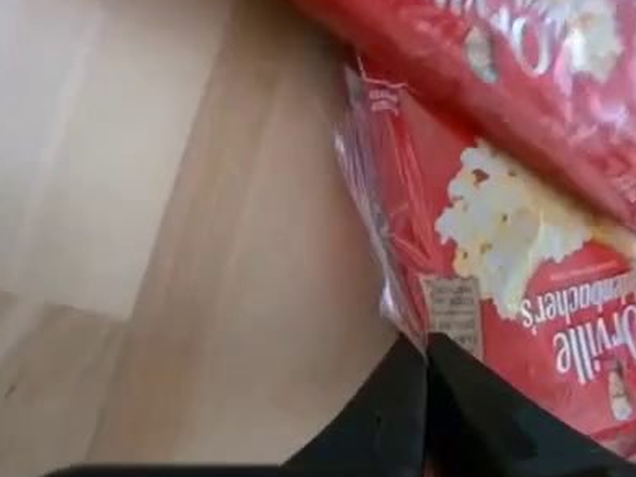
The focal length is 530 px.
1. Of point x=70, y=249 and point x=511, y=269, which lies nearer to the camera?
Point x=70, y=249
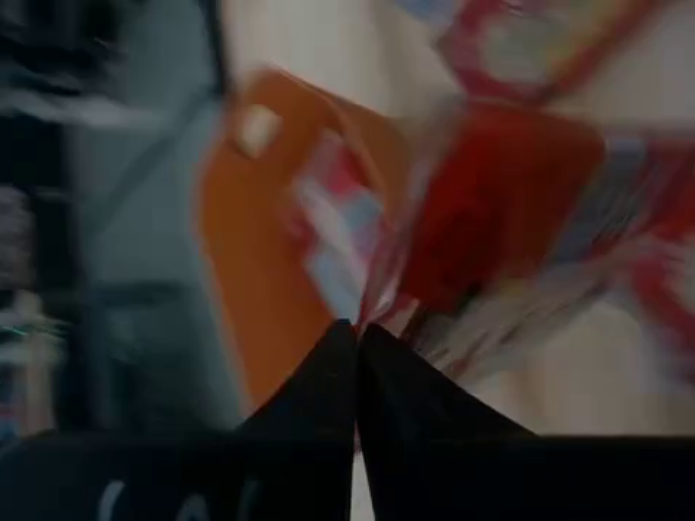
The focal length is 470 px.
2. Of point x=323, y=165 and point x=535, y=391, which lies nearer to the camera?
Point x=535, y=391
